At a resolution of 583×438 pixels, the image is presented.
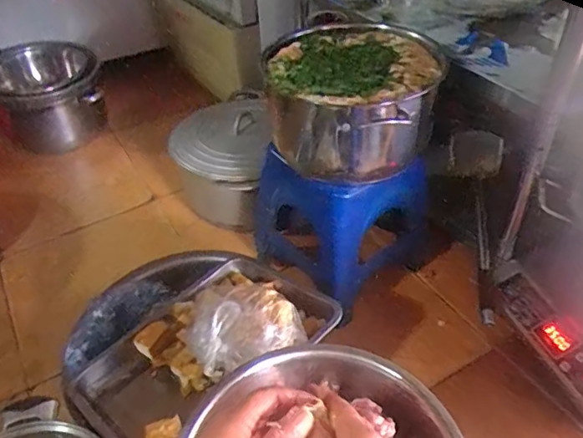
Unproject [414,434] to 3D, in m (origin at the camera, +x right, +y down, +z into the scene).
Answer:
(0.135, 0.235, 0.578)

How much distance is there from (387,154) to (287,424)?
64.0 centimetres

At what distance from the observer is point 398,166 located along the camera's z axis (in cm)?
95.3

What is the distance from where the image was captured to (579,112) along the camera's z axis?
1.02 metres

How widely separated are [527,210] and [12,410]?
3.188 ft

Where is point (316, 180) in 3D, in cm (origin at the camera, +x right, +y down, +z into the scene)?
(4.7, -7.2, 100.5)

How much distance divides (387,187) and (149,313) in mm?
504

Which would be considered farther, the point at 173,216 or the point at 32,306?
the point at 173,216

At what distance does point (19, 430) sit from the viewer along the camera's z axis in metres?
0.77

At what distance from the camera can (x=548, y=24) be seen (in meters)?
1.09

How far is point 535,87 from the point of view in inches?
37.60

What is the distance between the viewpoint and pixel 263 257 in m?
1.19

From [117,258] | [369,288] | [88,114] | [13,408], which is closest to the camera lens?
[13,408]

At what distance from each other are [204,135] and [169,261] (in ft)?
1.22

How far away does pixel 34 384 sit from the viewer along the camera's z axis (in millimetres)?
1046

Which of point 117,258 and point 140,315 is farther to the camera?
point 117,258

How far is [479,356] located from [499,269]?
0.580 ft

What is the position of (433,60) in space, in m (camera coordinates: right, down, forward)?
(0.252, -0.280, 0.935)

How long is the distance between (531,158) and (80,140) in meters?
1.58

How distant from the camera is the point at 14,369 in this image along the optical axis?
1211 mm

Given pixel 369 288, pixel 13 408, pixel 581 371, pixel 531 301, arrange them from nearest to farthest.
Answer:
1. pixel 13 408
2. pixel 581 371
3. pixel 531 301
4. pixel 369 288

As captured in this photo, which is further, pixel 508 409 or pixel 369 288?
pixel 369 288

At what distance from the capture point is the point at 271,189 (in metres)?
1.10
